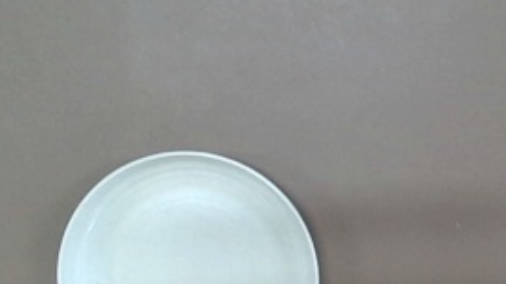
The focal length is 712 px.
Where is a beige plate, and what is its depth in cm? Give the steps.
Position in the image: (189, 279)
Endpoints: (57, 279), (319, 279)
Apparent size = 319 − 57 = 262 px
True size ≈ 19.9 cm
Distance = focal length × true size / apparent size = 712 × 19.9 / 262 = 54.1 cm
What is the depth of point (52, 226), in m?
0.557
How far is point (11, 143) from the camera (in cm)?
54.8
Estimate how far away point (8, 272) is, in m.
0.564
